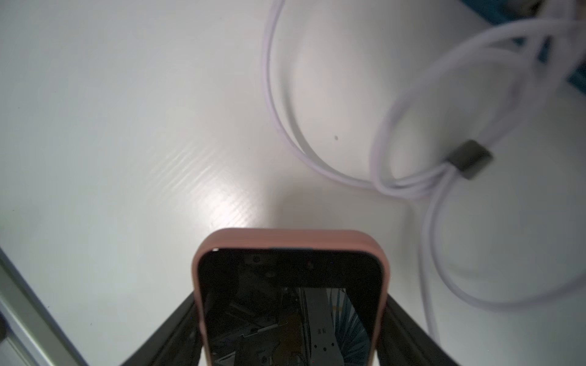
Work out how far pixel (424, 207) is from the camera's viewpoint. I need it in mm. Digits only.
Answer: 114
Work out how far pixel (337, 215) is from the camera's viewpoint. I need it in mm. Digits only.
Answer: 119
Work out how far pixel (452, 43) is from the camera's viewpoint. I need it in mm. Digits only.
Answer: 106
